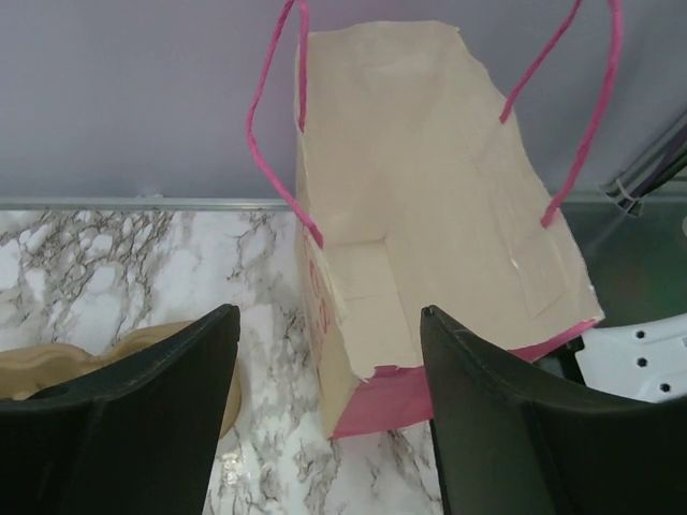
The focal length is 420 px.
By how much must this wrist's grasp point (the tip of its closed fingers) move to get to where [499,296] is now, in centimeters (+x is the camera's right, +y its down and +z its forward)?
(10.6, 0.3, 12.4)

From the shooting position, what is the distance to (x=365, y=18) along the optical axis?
1.195 feet

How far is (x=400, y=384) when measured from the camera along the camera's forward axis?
203mm

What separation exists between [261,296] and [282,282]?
0.03 metres

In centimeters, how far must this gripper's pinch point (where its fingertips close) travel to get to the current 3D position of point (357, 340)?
30.1

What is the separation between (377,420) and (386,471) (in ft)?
0.35

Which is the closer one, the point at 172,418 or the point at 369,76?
the point at 172,418

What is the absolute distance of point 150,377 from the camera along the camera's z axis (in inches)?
3.30

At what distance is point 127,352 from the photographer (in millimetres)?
353

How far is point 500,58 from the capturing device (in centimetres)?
41.0

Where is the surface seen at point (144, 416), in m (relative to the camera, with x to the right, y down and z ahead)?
(-0.038, 0.029, 0.079)

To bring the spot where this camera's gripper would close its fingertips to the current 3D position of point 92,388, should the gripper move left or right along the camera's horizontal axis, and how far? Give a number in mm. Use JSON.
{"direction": "left", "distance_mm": 40}

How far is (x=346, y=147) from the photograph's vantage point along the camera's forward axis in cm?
35.3

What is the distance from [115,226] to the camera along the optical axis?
472 millimetres

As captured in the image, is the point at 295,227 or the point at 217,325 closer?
the point at 217,325

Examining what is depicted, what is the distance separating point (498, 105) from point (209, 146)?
1.085 feet

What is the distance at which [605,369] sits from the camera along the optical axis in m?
0.28

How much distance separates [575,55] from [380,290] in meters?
0.31

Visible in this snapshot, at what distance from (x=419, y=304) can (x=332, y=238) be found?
124 mm

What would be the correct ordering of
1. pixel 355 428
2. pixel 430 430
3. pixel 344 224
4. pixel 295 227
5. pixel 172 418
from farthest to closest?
pixel 295 227 > pixel 344 224 > pixel 430 430 > pixel 355 428 > pixel 172 418

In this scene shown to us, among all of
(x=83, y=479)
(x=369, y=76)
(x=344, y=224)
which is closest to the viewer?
(x=83, y=479)

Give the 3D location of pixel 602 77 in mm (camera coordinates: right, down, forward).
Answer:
(272, -196, 440)

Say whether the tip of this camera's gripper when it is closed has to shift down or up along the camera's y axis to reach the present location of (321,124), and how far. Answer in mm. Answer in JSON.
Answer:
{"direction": "up", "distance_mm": 127}

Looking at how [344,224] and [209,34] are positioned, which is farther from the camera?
[344,224]

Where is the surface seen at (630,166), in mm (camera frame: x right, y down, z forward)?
(382, -129, 559)

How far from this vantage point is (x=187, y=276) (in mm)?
456

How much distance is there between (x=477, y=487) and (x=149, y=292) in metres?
0.43
